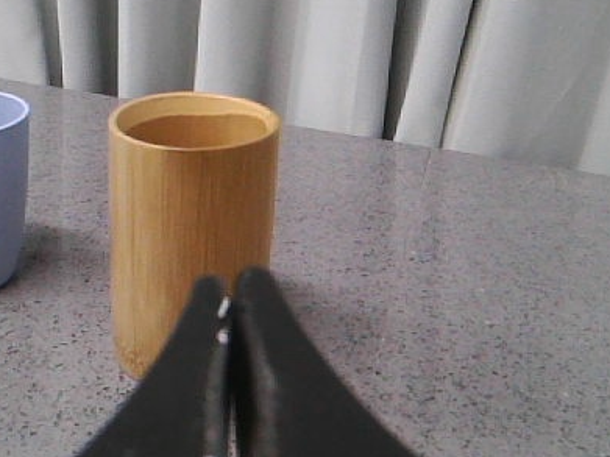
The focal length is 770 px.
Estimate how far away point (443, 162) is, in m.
0.663
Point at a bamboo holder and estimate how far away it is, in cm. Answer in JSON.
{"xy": [192, 155], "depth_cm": 33.0}
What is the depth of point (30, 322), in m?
0.422
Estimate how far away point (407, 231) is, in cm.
54.6
